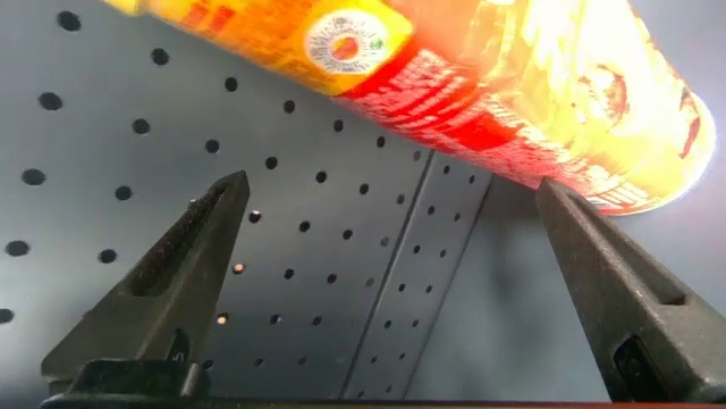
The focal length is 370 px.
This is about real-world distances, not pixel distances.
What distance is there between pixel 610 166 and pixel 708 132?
0.222 feet

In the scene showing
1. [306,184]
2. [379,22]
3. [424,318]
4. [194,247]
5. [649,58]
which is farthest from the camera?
[424,318]

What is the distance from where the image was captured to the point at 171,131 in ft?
0.458

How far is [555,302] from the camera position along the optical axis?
19.3cm

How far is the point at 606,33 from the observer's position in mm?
106

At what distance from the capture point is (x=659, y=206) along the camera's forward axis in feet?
0.541

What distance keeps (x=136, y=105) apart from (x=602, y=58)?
0.153 metres

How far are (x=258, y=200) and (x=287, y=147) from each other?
1.08 inches

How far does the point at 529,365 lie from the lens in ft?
0.647

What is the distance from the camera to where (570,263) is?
4.04 inches

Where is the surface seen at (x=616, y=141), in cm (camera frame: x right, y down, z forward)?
(8.3, -2.2, 11.9)

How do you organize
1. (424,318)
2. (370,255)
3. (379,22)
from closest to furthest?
(379,22), (370,255), (424,318)

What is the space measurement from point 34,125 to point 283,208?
93mm

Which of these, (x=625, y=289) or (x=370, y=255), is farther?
(x=370, y=255)

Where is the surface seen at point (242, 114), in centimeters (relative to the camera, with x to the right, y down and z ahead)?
(-5.0, -3.9, 15.1)

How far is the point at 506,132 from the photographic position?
0.318ft

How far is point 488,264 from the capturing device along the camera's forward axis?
0.756 feet

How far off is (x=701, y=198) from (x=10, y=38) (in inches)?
10.21

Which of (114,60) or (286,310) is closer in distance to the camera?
(114,60)

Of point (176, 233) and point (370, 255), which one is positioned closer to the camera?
point (176, 233)

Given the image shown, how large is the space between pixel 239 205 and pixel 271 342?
0.345ft

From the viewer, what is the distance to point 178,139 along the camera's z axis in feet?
0.465

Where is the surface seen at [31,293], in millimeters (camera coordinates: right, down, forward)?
(-120, 30, 132)
